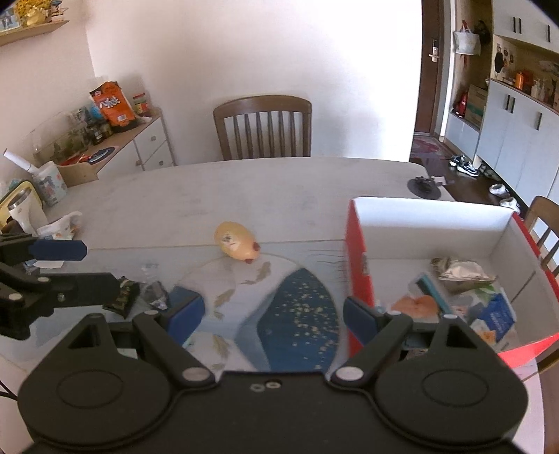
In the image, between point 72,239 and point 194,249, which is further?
point 72,239

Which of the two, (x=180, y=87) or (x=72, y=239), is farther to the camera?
(x=180, y=87)

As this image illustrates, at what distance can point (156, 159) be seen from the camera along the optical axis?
111.8cm

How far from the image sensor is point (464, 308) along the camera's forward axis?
0.238m

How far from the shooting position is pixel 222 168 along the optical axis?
0.623m

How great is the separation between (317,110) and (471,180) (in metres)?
1.834

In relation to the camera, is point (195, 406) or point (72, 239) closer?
point (195, 406)

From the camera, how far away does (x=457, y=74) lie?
1.864 meters

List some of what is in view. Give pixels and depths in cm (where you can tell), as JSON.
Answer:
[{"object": "red box", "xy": [355, 272]}, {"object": "patterned mat", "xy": [300, 314], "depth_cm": 32.1}]

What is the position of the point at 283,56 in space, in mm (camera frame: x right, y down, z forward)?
(48, -805, 951)

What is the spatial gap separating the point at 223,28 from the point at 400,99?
0.900 meters

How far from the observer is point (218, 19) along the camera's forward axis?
0.813 m

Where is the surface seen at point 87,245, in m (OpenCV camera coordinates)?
(-0.400, 0.017, 0.457)

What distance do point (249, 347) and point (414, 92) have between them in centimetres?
132.3

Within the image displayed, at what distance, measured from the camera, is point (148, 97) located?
1070 millimetres

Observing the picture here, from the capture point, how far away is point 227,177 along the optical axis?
0.587 metres

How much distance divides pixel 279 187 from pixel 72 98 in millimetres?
1130

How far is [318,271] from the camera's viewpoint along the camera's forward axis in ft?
1.216
